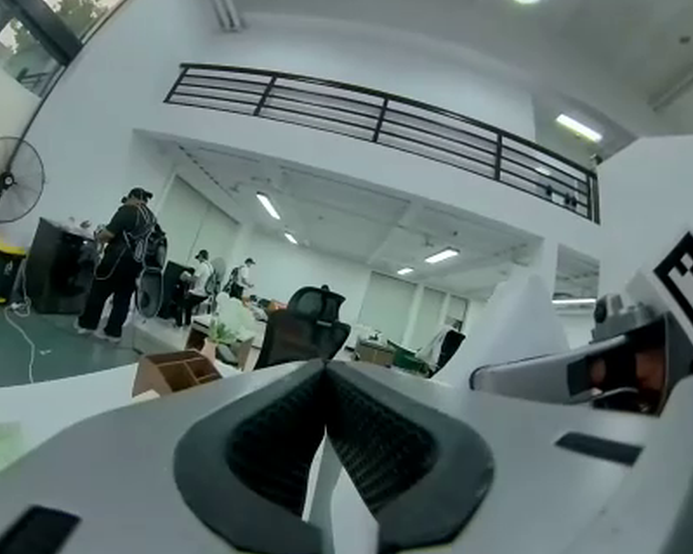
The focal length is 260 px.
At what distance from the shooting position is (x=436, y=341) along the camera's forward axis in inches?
71.03

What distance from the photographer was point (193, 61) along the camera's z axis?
9.494 ft

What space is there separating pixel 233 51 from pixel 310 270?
4717 millimetres

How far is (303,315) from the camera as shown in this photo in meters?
1.301

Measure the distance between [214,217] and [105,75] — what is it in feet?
12.768

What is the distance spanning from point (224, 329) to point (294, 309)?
21.88 inches

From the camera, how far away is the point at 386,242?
4.904 m

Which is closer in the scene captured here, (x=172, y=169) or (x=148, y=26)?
(x=148, y=26)

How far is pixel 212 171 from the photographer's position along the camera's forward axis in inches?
165.78

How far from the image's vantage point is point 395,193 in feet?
8.553

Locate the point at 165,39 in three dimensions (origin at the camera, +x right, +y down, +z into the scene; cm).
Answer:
(-250.4, -327.3, 222.0)

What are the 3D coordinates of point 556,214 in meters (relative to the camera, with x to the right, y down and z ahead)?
(2.442, -0.631, 2.567)

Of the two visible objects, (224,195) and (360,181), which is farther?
(224,195)

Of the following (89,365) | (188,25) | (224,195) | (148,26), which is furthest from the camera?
(224,195)

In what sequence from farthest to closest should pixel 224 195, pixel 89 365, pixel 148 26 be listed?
pixel 224 195, pixel 148 26, pixel 89 365

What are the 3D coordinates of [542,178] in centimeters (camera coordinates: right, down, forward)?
(258.4, -118.4, 285.6)

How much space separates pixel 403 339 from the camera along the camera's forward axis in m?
6.016

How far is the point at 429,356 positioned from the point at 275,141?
2.581m

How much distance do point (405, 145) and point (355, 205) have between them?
1396 mm

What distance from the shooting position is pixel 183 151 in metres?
3.563

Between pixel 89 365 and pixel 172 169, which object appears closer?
pixel 89 365

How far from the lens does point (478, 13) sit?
7.619ft

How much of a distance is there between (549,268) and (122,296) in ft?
14.761
